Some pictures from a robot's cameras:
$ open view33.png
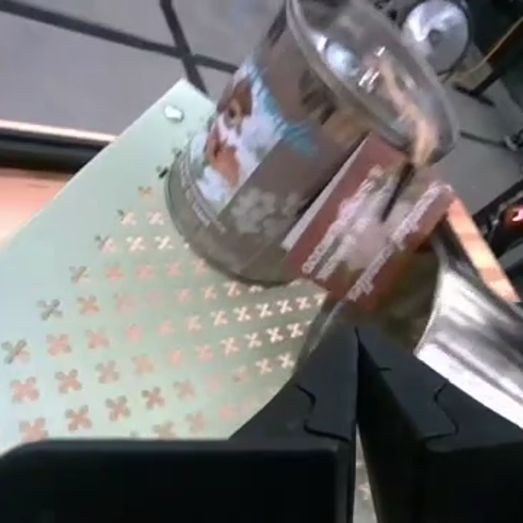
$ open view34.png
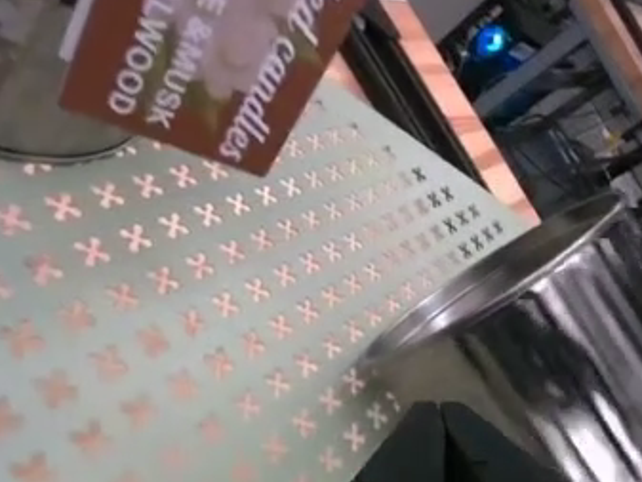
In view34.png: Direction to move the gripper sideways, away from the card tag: right.
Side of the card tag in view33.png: right.
